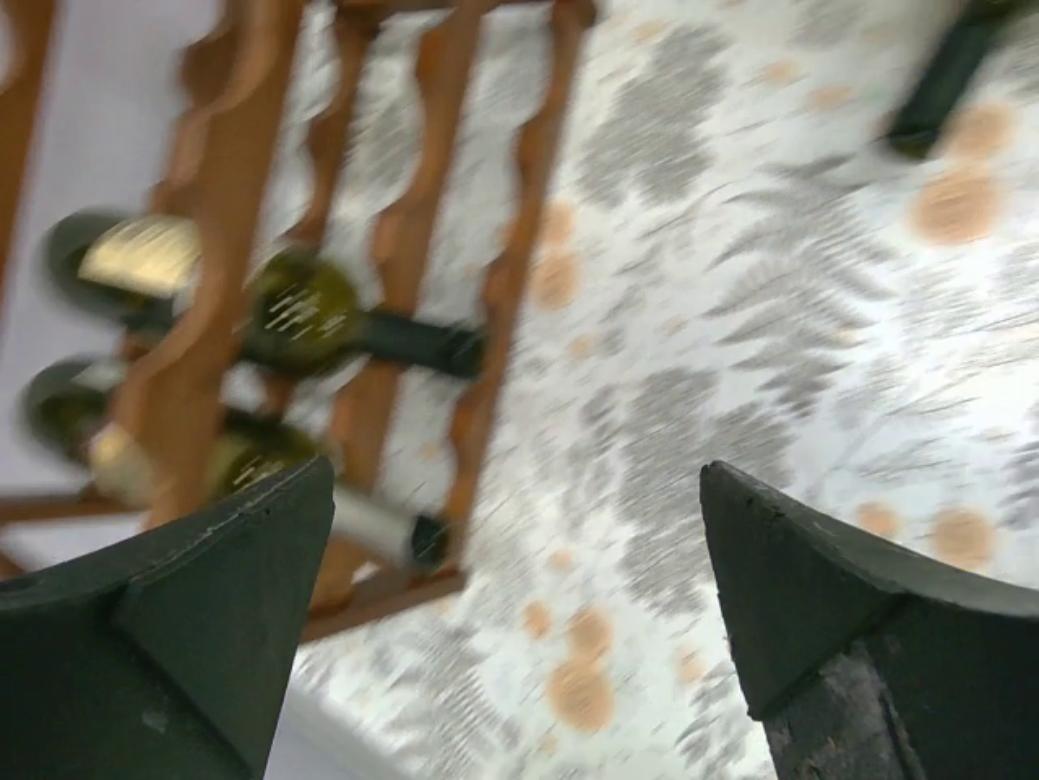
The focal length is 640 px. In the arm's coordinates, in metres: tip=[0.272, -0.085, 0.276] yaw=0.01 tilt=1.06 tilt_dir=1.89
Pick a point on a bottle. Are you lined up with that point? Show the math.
Bottle: pixel (127, 268)
Where the gripper would land if it went straight down: (729, 473)
Offset right in the picture ≈ -0.286 m
Offset up in the picture ≈ 0.111 m
Picture right, in the arm's axes = (cos(yaw), sin(yaw)) = (cos(0.01), sin(0.01)) = (1.000, 0.010)
Picture up, in the arm's axes = (-sin(yaw), cos(yaw)) = (-0.010, 1.000)
Move = offset right × picture right + offset up × picture up = -0.286 × (1.000, 0.010) + 0.111 × (-0.010, 1.000) = (-0.287, 0.108) m
Target = tip + move = (0.272, -0.085) + (-0.287, 0.108) = (-0.015, 0.023) m
Distance to move = √((-0.287)² + 0.108²) = 0.307 m
Lined up (within 0.02 m)? 0.307 ≥ 0.02, so no
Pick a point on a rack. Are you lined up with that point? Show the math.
Rack: pixel (236, 72)
Where the gripper would land if it went straight down: (729, 473)
Offset right in the picture ≈ -0.136 m
Offset up in the picture ≈ 0.155 m
Picture right, in the arm's axes = (cos(yaw), sin(yaw)) = (cos(0.01), sin(0.01)) = (1.000, 0.010)
Picture up, in the arm's axes = (-sin(yaw), cos(yaw)) = (-0.010, 1.000)
Move = offset right × picture right + offset up × picture up = -0.136 × (1.000, 0.010) + 0.155 × (-0.010, 1.000) = (-0.138, 0.154) m
Target = tip + move = (0.272, -0.085) + (-0.138, 0.154) = (0.134, 0.069) m
Distance to move = √((-0.138)² + 0.154²) = 0.207 m
Lined up (within 0.02 m)? 0.207 ≥ 0.02, so no
